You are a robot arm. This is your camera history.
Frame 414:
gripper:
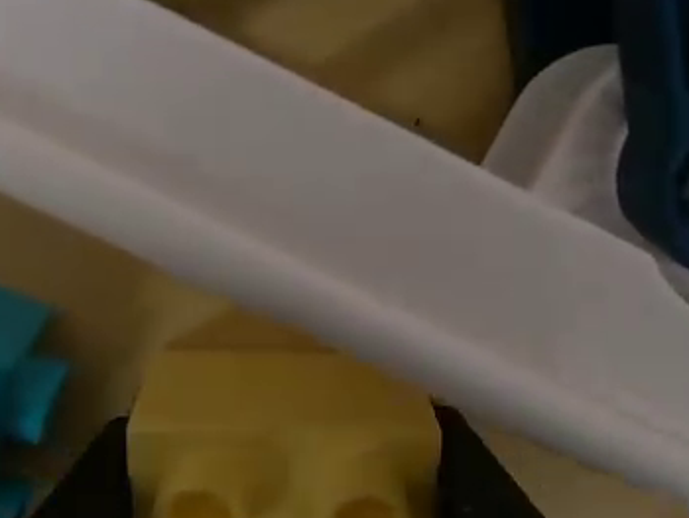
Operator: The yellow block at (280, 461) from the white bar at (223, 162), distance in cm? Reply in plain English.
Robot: Going straight from the yellow block at (280, 461) to the white bar at (223, 162) covers 3.4 cm.
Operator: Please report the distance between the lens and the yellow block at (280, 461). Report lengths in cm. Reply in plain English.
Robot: The depth of the yellow block at (280, 461) is 7.5 cm.
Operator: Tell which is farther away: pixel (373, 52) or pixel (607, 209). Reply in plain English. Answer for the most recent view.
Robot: Given pixel (373, 52) and pixel (607, 209), the farther one from the lens is pixel (373, 52).
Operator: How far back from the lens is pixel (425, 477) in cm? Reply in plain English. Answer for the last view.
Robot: Along the camera's viewing axis, pixel (425, 477) is 7.7 cm out.
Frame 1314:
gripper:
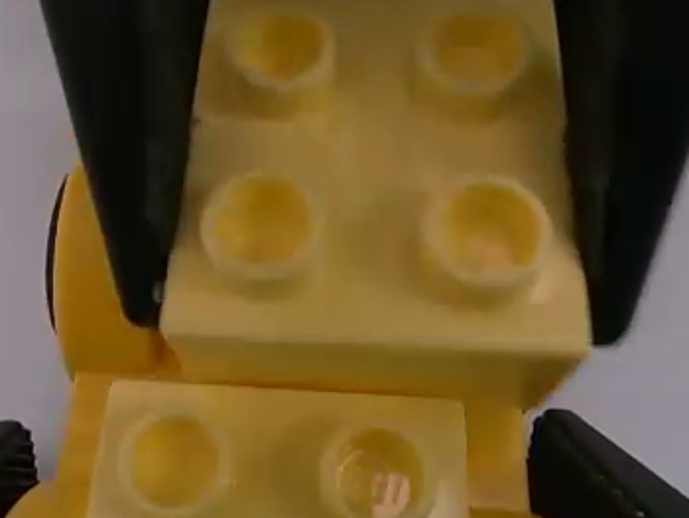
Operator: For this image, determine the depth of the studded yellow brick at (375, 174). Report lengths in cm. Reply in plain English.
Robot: From the viewpoint of this photo, the studded yellow brick at (375, 174) is 6.4 cm away.
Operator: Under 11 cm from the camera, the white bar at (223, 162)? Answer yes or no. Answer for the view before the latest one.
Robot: Yes.
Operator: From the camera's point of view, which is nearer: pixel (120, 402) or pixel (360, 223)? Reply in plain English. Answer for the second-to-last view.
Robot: Depth-wise, of pixel (120, 402) and pixel (360, 223), the nearer is pixel (360, 223).
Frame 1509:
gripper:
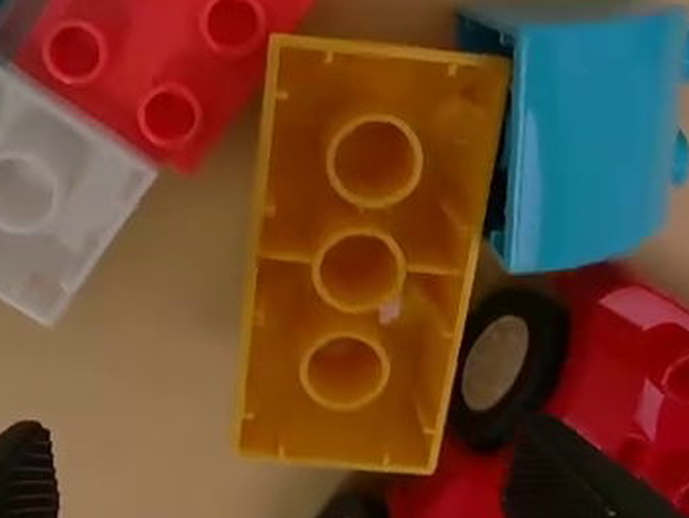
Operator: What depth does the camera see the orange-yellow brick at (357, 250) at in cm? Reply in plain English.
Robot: In camera coordinates, the orange-yellow brick at (357, 250) has a depth of 11.3 cm.
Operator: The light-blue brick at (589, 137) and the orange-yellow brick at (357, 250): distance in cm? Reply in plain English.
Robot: The orange-yellow brick at (357, 250) lies at a distance from the light-blue brick at (589, 137) of about 3.5 cm.
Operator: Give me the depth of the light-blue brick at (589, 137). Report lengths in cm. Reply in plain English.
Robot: In camera coordinates, the light-blue brick at (589, 137) has a depth of 10.2 cm.
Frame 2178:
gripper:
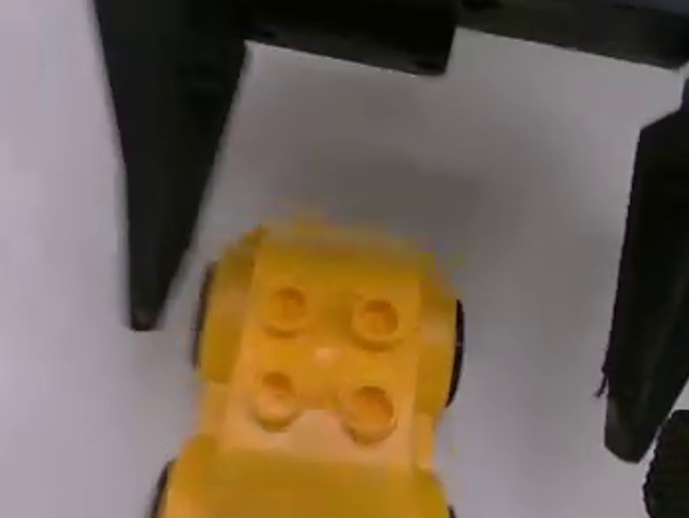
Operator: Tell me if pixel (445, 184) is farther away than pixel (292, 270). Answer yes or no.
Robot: Yes.
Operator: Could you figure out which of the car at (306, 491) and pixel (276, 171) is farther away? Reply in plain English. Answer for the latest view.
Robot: Measured from the camera, the farther of the car at (306, 491) and pixel (276, 171) is pixel (276, 171).
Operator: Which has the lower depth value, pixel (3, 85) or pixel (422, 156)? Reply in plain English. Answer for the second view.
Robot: Of pixel (422, 156) and pixel (3, 85), the one nearer the lens is pixel (422, 156).
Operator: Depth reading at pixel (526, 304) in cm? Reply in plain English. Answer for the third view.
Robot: In camera coordinates, pixel (526, 304) has a depth of 12.9 cm.
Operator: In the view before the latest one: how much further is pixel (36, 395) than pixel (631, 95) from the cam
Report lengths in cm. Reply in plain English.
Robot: Seen from the camera, pixel (36, 395) lies further off than pixel (631, 95) by about 4.3 cm.
